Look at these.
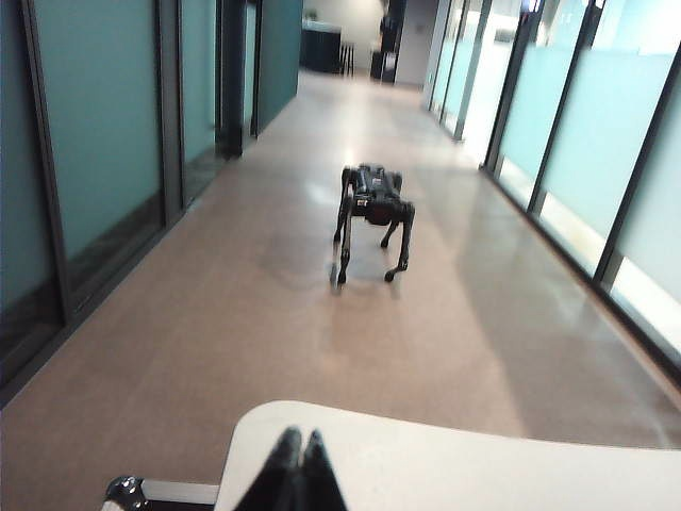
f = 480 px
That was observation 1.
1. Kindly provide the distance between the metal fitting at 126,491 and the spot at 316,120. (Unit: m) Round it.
Around 5.8 m.
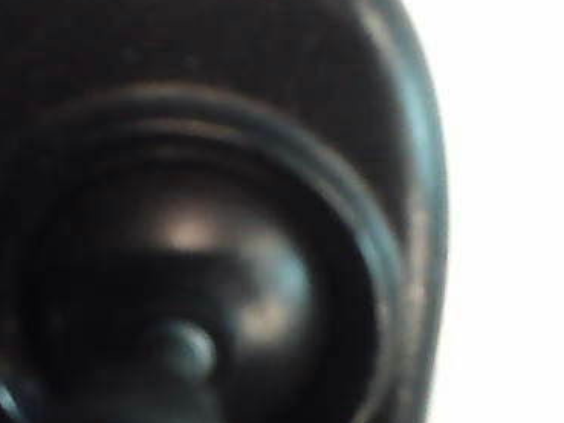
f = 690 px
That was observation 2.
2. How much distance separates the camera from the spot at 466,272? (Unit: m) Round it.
Around 0.1 m.
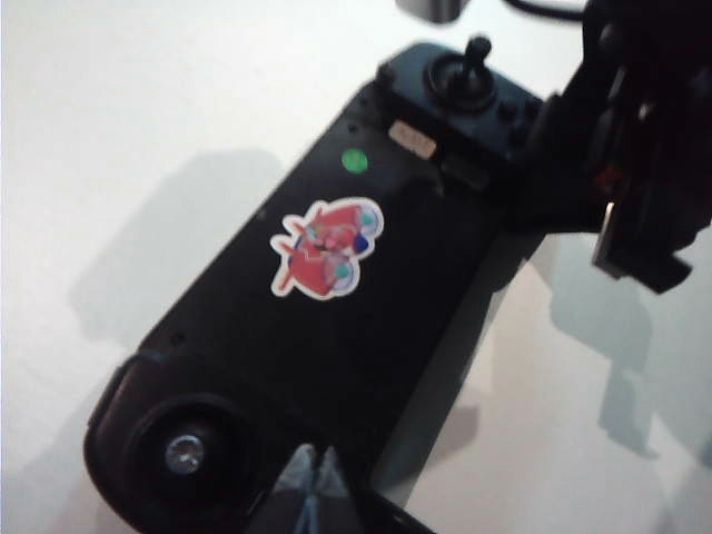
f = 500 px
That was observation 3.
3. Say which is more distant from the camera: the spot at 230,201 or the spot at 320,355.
The spot at 230,201.
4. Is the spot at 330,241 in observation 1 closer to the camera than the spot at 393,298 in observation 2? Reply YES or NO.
NO.
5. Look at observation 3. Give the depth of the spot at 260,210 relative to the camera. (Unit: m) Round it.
Around 0.2 m.
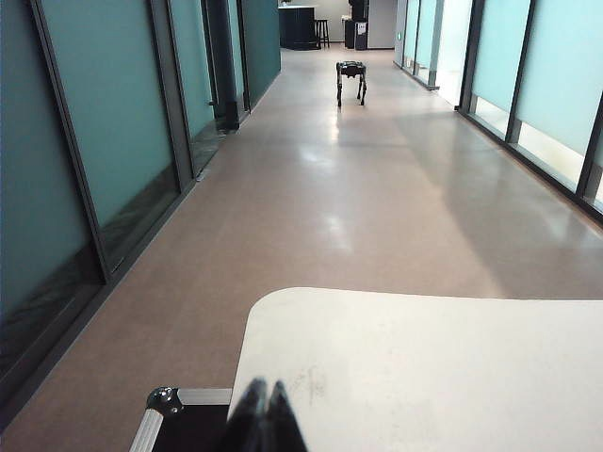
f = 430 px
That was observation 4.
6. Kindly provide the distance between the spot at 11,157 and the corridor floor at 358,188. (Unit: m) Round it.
Around 2.0 m.
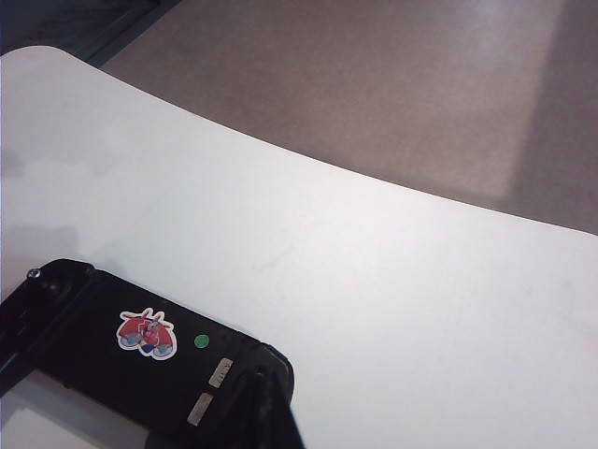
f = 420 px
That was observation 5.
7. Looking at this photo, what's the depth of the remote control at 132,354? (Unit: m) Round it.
Around 0.3 m.
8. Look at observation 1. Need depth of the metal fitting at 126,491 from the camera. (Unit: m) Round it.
Around 0.6 m.
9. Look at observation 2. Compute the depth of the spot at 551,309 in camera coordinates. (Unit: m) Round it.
Around 0.1 m.
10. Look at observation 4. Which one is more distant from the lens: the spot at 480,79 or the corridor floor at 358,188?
The spot at 480,79.
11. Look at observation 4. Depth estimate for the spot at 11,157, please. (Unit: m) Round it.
Around 1.3 m.
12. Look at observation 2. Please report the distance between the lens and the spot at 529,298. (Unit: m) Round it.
Around 0.1 m.
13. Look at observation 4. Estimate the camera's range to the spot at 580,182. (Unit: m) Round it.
Around 2.5 m.
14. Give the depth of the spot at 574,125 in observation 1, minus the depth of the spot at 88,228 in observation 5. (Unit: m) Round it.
2.9 m.
